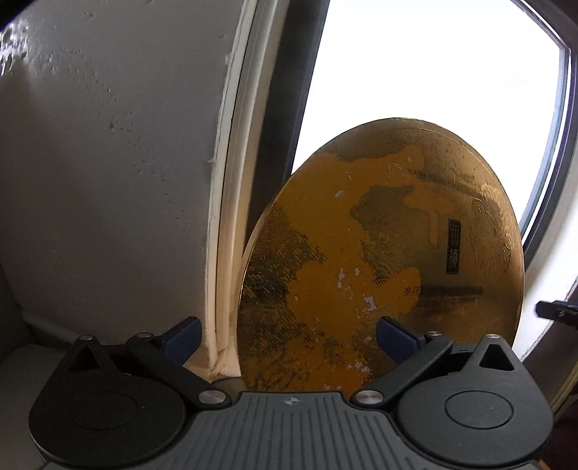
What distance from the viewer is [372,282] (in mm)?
174

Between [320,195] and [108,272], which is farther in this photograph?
[108,272]

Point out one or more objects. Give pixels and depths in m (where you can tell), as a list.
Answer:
- white wall [108,163]: 0.181 m
- bright window [434,72]
- round gold tin lid [383,253]: 0.176 m

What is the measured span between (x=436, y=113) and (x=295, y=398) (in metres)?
0.365

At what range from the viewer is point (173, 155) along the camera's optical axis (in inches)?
6.98

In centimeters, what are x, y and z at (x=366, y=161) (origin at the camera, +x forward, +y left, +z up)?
(17.2, -5.1, 6.4)

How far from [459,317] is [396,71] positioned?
0.969 ft

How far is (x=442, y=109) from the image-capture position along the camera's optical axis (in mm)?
279

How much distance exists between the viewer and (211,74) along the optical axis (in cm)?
15.6

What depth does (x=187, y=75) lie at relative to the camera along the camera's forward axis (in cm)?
15.5

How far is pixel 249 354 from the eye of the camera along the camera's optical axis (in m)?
0.154

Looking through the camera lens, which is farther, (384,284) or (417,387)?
(384,284)

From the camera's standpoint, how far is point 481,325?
0.638ft

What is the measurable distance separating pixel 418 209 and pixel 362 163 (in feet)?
0.177

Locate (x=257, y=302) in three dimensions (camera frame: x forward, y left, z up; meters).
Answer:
(0.156, 0.020, -0.027)

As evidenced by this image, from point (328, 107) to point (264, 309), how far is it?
260 mm

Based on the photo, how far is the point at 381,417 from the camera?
0.171 feet
